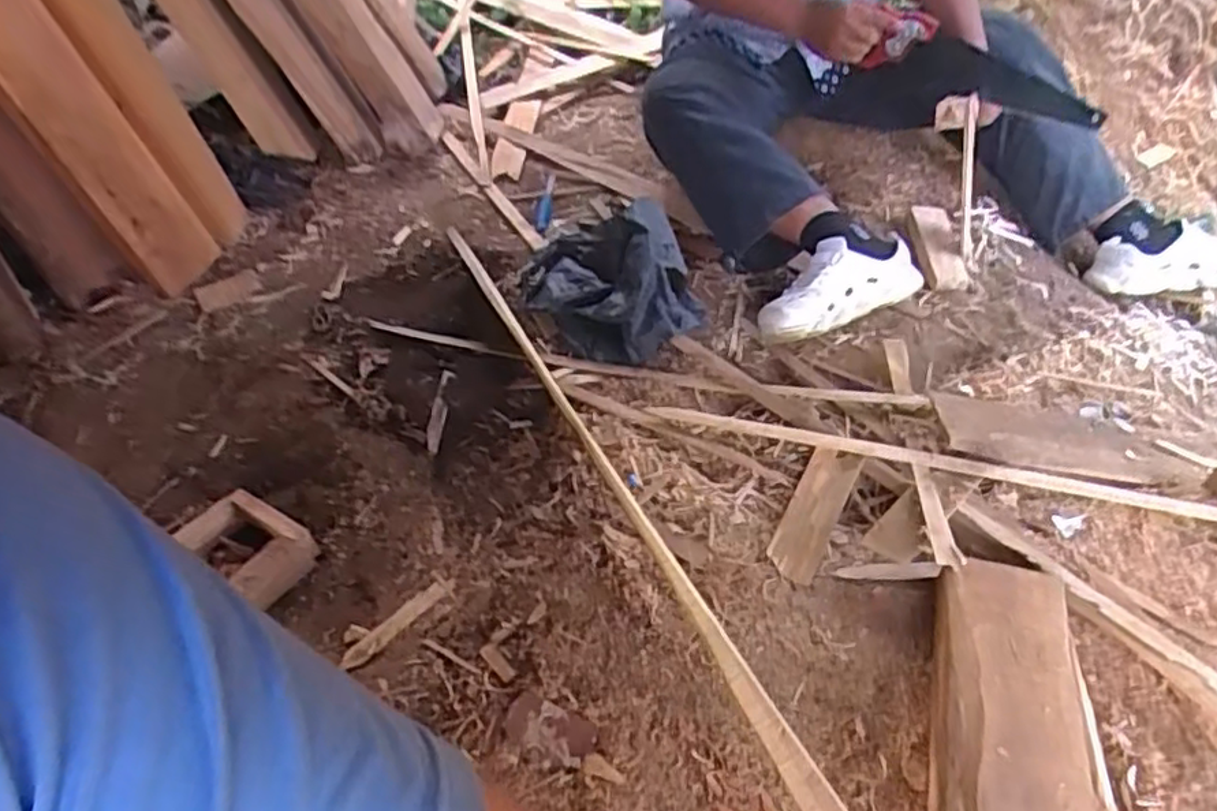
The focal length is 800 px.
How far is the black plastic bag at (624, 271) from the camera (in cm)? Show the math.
Opposite edges: (529, 310), (680, 245)
Actual size ≈ 23.3 cm
Size in pixels = sqrt((680 - 529)^2 + (310 - 245)^2) = 164 px
Distance from the camera = focal length * actual size / size in pixels = 800 * 23.3 / 164 = 113.7 cm
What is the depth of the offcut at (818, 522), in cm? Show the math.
Opposite edges: (840, 452), (786, 579)
Actual size ≈ 16.0 cm
Size in pixels = sqrt((840 - 786)^2 + (579 - 452)^2) = 138 px
Distance from the camera = focal length * actual size / size in pixels = 800 * 16.0 / 138 = 92.8 cm
